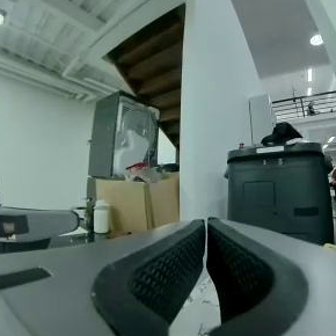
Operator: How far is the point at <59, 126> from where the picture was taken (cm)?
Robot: 287.4 centimeters
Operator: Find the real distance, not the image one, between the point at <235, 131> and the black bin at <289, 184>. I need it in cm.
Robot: 89.9 centimeters
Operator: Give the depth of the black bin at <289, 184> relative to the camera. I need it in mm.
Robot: 691 millimeters
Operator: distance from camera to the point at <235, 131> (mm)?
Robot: 1482 millimeters
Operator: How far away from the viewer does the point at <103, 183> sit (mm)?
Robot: 1126 millimeters
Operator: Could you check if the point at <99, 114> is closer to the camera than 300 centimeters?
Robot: Yes
